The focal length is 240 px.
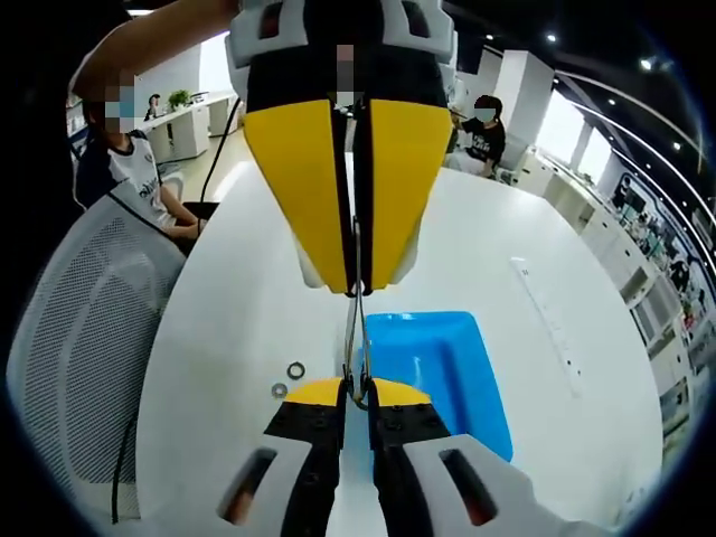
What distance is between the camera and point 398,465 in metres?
0.051

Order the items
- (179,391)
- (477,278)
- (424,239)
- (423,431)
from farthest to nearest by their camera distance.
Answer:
1. (424,239)
2. (477,278)
3. (179,391)
4. (423,431)

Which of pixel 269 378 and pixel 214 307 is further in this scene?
pixel 214 307

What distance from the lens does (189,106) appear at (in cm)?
213.2

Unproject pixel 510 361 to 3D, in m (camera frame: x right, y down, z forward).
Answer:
(0.200, 0.117, 0.253)

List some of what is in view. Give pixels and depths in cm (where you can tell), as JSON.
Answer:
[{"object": "blue container", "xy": [448, 370], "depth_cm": 23.6}, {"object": "tweezers", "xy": [356, 324]}]

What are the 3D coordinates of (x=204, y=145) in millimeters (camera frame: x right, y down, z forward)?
(-2231, -1833, 2478)

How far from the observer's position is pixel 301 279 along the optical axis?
0.300m

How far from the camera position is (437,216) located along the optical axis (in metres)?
0.463

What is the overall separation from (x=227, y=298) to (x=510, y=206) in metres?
0.757

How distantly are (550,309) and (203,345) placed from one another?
1.766ft

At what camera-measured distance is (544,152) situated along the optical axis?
2.855 m

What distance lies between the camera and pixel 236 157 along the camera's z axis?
2.375m

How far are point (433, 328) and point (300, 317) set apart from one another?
0.148 metres

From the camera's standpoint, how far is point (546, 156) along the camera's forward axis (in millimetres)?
2853

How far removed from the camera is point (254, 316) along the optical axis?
25.2 centimetres

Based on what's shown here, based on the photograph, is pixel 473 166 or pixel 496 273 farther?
pixel 473 166

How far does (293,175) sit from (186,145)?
3.645 metres
